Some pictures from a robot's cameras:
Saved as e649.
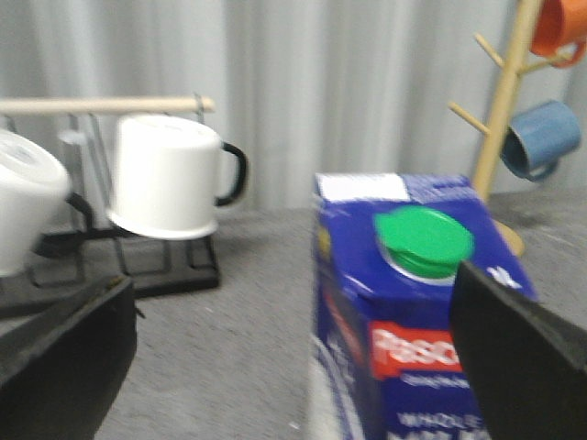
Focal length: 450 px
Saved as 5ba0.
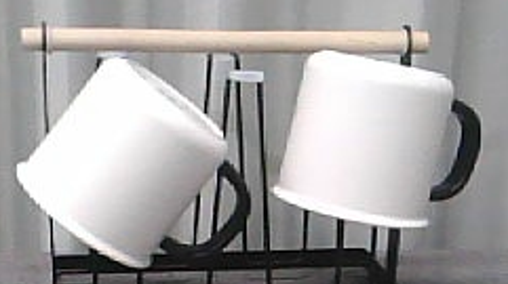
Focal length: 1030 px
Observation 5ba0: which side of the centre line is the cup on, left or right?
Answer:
left
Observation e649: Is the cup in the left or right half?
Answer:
left
